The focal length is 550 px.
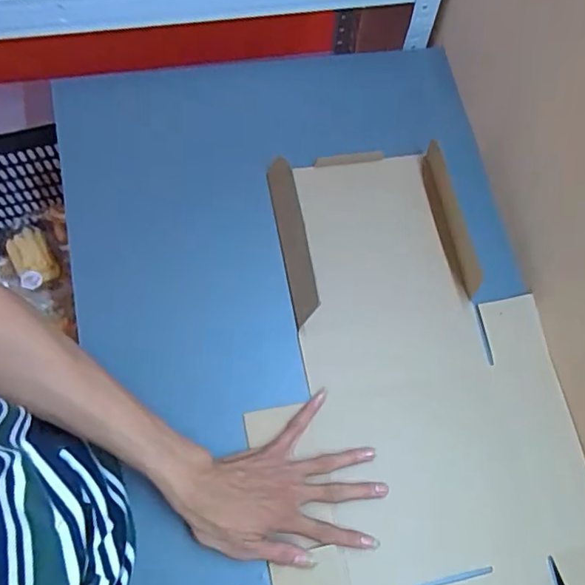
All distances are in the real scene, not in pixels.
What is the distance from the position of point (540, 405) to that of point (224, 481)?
35.0cm

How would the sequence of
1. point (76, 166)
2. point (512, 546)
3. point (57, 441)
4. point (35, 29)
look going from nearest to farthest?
point (57, 441)
point (512, 546)
point (35, 29)
point (76, 166)

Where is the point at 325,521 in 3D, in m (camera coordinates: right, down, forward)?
(0.033, 0.230, 0.527)

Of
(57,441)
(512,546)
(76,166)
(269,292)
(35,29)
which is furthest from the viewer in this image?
(269,292)

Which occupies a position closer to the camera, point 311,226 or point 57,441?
point 57,441

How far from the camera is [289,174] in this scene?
63.2cm

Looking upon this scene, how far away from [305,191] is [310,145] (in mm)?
146

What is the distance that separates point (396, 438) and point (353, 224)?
0.27m

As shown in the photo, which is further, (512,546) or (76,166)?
(76,166)

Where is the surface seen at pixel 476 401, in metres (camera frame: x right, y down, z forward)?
(0.205, 0.121, 0.580)

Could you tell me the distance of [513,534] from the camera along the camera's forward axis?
52.3 cm

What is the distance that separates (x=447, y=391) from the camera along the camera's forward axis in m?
0.59

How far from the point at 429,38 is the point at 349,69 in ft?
0.47

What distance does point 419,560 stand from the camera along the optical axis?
1.697ft

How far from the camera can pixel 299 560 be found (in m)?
0.50

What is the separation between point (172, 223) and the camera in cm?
82.2

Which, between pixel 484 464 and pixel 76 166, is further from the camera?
pixel 76 166

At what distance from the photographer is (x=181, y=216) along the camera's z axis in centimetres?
82.5

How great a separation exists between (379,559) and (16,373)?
1.216 ft

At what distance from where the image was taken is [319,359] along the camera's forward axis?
0.62 metres

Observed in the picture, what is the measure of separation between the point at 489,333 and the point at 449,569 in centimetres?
26.2

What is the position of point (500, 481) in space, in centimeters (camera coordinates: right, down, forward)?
(22.1, 20.0, 54.4)

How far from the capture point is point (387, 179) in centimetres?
68.1
